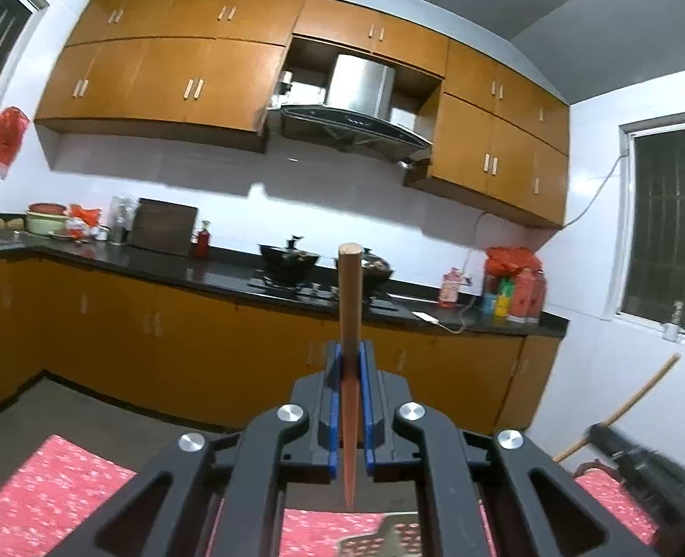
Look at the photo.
- What is the distance between the spot at (557, 88) and the spot at (559, 69), measured point to point? Report lengths in m. A rough figure will do. Reply in plain English.
- About 0.2 m.
- Range to the spot at (556, 245)? Report lengths in m. A rough figure will do. Reply in plain English.
- Looks like 1.9 m.
- Tell me the distance from the camera to the spot at (145, 376). Report lengths in m. A rough figure will do. Reply in plain English.
- I'd say 1.3 m.
- The spot at (557, 88) vs the spot at (256, 31), which is nearer the lens? Reply in plain English.
- The spot at (256, 31), by the look of it.
- Report the depth value at the spot at (559, 69). Report lengths in m. A rough figure will do. Reply in plain English.
- Its depth is about 1.5 m.
- How far from the camera would you say the spot at (583, 125) is? Report lengths in m. A rough figure will do. Reply in plain English.
- 1.6 m, roughly.
